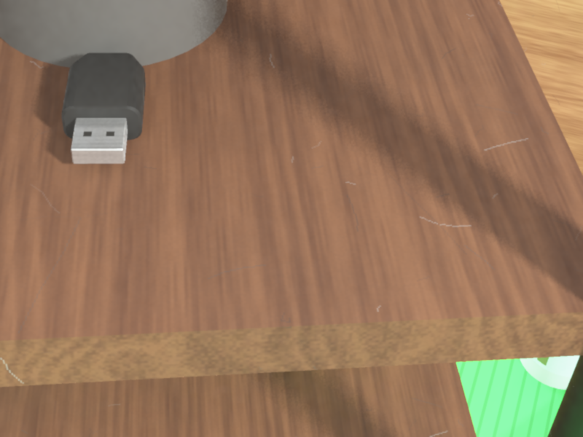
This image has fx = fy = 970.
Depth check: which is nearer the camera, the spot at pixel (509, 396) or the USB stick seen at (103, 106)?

The USB stick seen at (103, 106) is closest.

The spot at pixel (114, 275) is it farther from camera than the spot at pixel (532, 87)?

Nope.

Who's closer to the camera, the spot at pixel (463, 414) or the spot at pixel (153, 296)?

Pretty sure it's the spot at pixel (153, 296).

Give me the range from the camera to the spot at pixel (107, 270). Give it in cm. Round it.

Approximately 21 cm.

